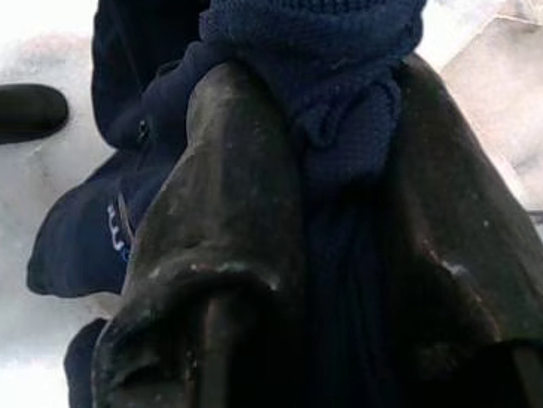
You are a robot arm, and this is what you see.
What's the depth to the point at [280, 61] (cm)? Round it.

7

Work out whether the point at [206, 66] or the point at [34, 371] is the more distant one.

point at [34, 371]

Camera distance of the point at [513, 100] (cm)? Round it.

92

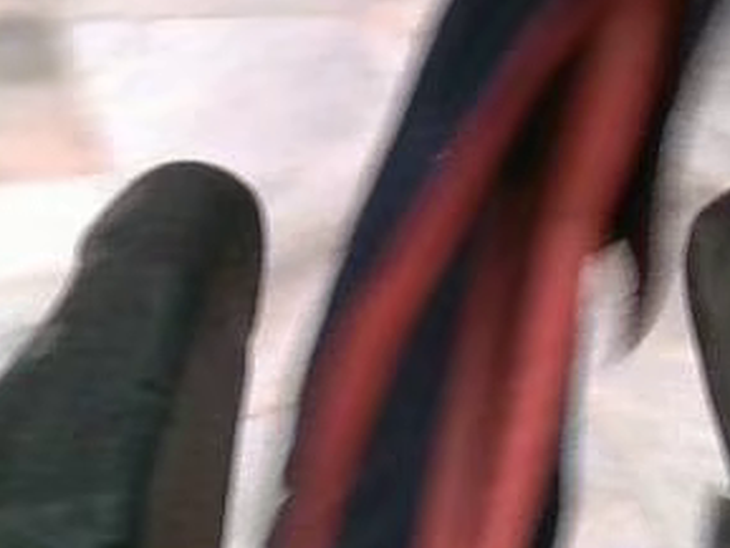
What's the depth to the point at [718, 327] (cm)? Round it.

10

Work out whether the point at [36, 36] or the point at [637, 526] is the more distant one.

point at [36, 36]

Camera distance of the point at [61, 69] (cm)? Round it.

109

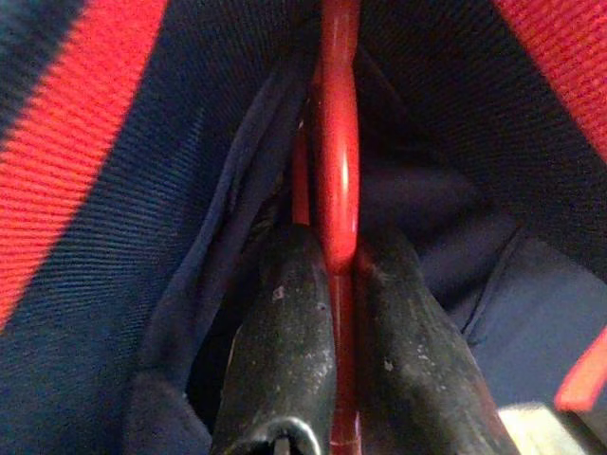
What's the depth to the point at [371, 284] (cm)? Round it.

7

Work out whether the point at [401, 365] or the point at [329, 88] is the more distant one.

point at [329, 88]

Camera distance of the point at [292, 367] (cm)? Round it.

6

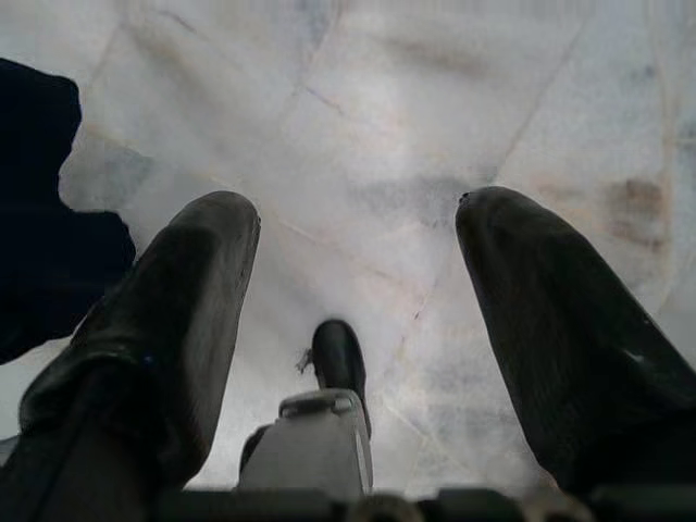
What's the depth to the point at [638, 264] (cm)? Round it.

65

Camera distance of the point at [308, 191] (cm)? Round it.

64

